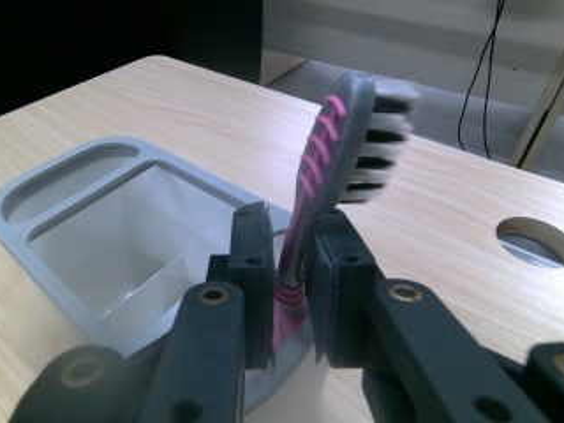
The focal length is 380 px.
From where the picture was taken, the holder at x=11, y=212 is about 0.16 m away.
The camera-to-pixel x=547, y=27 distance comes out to 1.13 m.
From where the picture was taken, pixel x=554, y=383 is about 0.05 m away.
